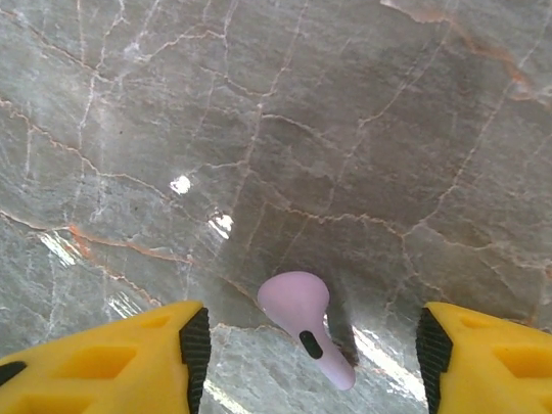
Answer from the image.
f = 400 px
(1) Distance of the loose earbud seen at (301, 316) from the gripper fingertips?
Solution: roughly 8 mm
